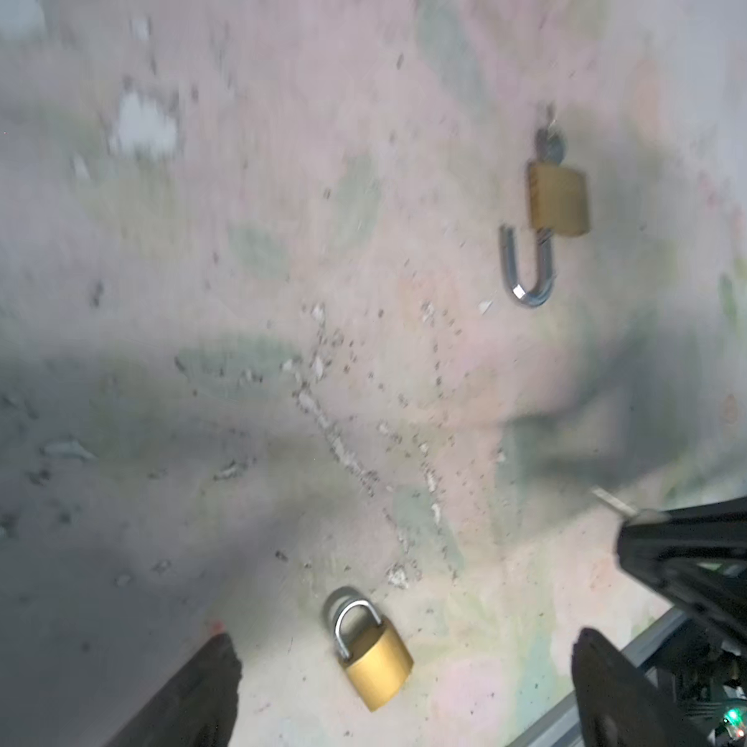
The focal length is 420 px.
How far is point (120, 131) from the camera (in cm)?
11.0
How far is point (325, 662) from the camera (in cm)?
14.0
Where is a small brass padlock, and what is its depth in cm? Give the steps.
Pixel: (378, 662)
Edge pixels: (342, 666), (398, 635)
Size in the image = sqrt((398 - 342)^2 + (666 - 635)^2) = 64 px
Actual size: about 2.1 cm
Distance from the camera = focal length * actual size / size in the image = 420 * 2.1 / 64 = 13.8 cm
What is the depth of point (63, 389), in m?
0.103
